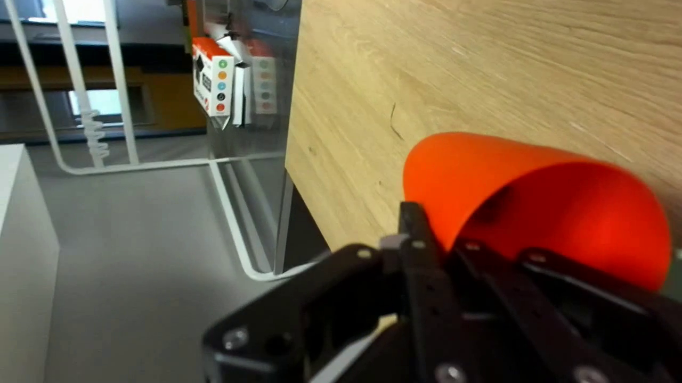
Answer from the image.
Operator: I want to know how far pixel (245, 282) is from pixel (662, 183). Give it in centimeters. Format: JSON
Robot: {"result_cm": 89.8}
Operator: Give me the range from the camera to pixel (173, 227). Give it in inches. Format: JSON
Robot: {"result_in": 42.3}
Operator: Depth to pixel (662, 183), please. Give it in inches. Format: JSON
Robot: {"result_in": 8.1}
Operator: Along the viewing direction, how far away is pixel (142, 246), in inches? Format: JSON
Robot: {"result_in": 39.4}
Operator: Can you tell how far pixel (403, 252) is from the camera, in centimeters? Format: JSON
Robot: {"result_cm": 12.3}
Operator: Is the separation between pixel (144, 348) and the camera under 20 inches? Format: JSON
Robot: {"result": false}
